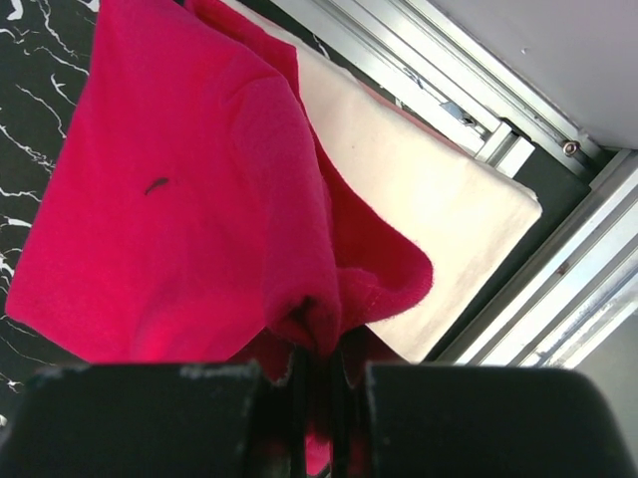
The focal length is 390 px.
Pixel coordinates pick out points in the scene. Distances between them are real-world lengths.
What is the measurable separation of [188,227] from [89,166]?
0.08 meters

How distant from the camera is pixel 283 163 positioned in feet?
0.43

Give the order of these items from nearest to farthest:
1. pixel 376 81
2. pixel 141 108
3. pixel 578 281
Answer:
pixel 141 108
pixel 376 81
pixel 578 281

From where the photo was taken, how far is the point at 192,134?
20.9cm

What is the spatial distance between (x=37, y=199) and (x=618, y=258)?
44.8cm

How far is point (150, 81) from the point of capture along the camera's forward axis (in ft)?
0.69

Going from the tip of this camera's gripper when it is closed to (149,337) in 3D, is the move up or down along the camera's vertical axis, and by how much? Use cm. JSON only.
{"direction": "down", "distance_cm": 4.2}

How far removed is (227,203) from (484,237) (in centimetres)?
16.4

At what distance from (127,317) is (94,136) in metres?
0.12

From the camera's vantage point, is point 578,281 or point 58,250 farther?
point 578,281

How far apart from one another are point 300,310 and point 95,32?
0.763 feet

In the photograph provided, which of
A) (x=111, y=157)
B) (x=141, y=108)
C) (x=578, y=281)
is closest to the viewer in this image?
(x=141, y=108)

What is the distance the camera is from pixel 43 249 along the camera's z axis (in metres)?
0.26

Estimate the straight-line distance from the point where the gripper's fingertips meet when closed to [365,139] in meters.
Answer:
0.12

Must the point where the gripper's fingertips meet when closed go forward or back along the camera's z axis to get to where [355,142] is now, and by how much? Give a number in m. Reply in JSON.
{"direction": "forward", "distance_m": 0.085}

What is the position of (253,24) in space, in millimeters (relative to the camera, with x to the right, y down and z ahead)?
(-39, -122, 216)

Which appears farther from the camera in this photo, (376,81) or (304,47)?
(376,81)

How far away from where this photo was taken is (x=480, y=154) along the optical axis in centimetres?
29.4

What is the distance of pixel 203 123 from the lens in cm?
19.9

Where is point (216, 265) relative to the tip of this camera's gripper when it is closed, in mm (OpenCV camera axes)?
(-60, -7, 76)

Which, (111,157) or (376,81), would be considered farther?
(376,81)

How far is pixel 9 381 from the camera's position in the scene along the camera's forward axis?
1.30 inches

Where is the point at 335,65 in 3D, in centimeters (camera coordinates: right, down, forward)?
(0.7, -10.7, 23.3)

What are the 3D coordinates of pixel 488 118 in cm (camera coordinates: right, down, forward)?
(12.4, -9.3, 28.9)

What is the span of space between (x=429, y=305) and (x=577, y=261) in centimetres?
13.6

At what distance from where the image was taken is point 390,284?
12.8 cm

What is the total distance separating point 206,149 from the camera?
0.674 feet
